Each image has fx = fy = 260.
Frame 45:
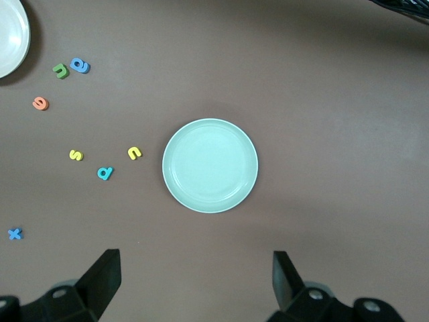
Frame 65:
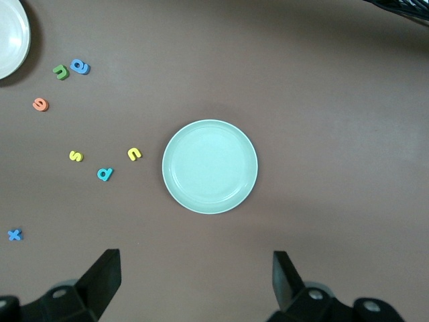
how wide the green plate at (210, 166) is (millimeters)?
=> 201
